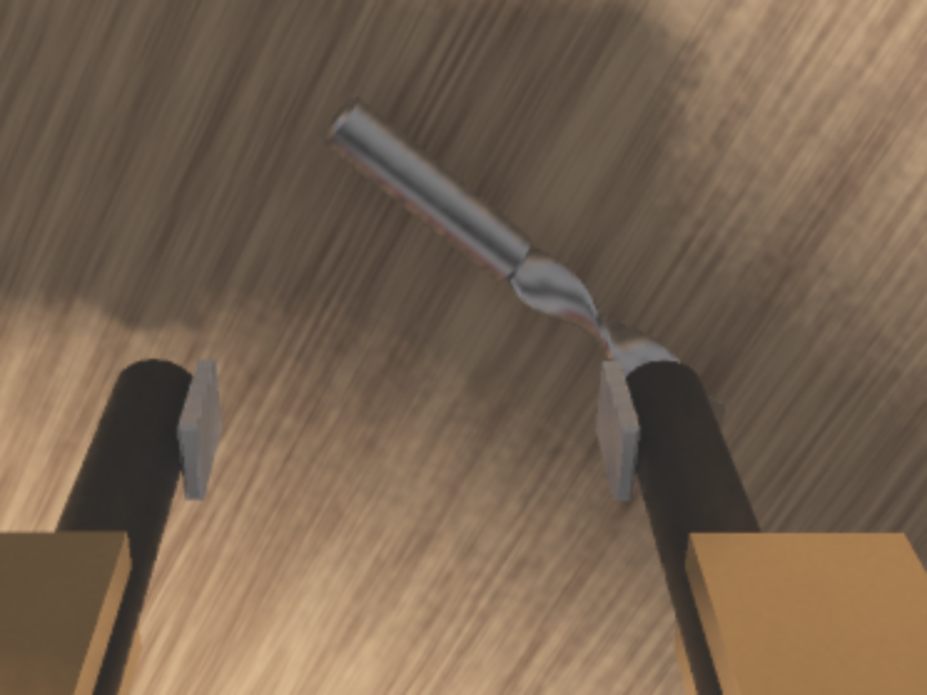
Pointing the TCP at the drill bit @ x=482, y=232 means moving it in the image up.
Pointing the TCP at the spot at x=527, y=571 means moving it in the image down.
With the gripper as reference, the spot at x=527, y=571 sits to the right.
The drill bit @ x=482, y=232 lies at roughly 6 in from the camera.
